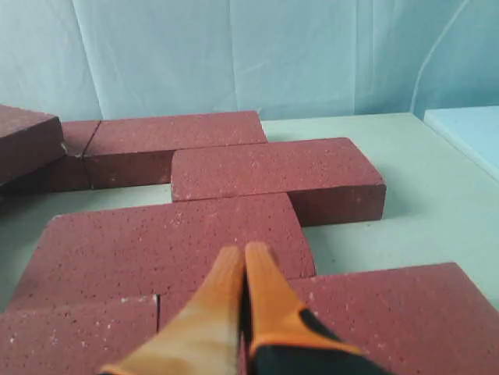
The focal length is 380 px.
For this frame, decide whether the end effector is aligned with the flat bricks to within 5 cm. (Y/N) N
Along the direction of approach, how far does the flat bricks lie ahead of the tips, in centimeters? About 20.2 cm
